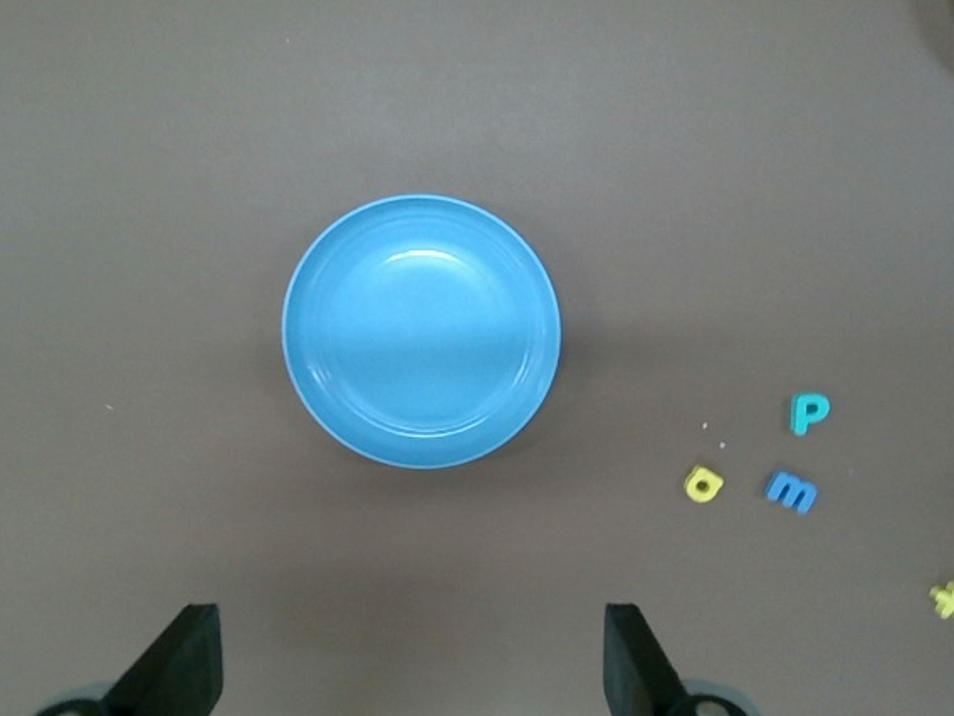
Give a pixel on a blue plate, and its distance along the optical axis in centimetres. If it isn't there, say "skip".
(420, 333), 47.9 cm
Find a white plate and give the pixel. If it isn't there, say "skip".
skip
